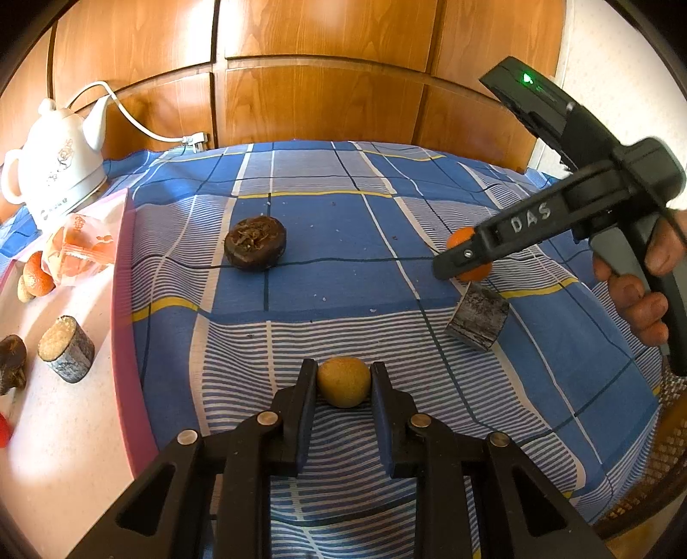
**Compute the depth of the spot at pixel <254, 274> in camera coordinates. Use m. Answer in a sentence.**
The spot at pixel <254, 274> has a depth from the camera of 0.168 m.

**How far is the spot at pixel <200, 415> from me, looking through this camera? Use m. Answer in a sentence.**
The distance between the lens and the spot at pixel <200, 415> is 0.098 m.

**Camera distance of the spot at pixel <539, 133>? Use m. Answer in a sentence.**
From the lens, the spot at pixel <539, 133> is about 0.092 m away.

**What's the distance from my viewpoint to the spot at pixel <136, 332>? Use m. Answer in a sentence.**
The spot at pixel <136, 332> sits 0.121 m from the camera.

**Less than 0.1 m from the camera: is that where the spot at pixel <334, 308> is?**
no

